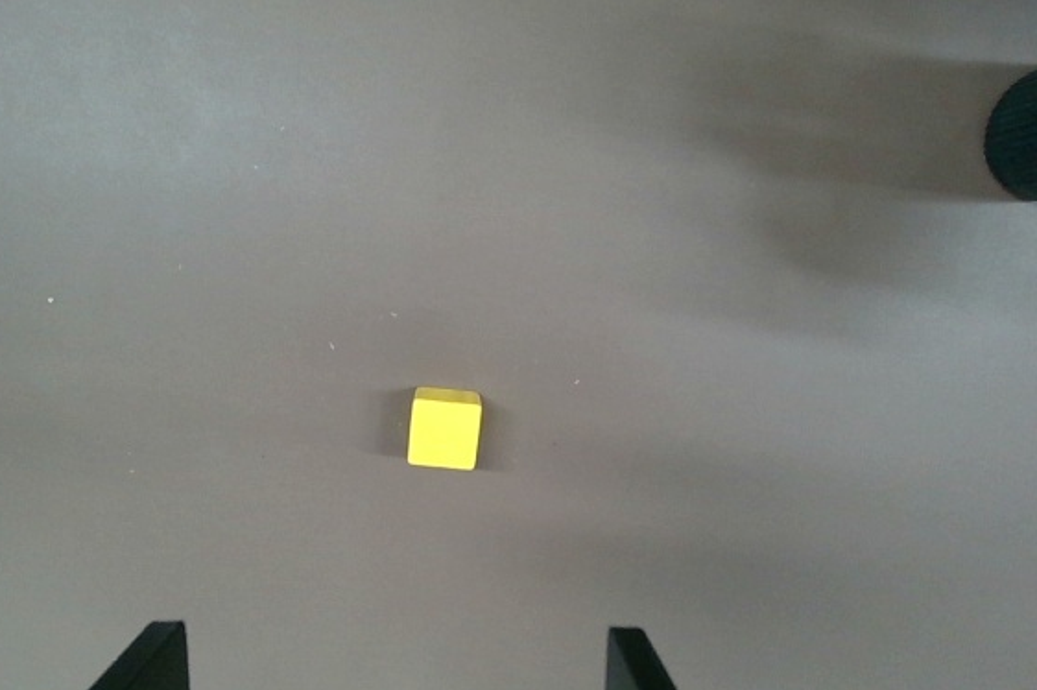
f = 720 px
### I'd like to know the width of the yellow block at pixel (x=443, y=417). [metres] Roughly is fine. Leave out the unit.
0.05

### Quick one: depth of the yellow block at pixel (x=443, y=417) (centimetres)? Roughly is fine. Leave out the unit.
52

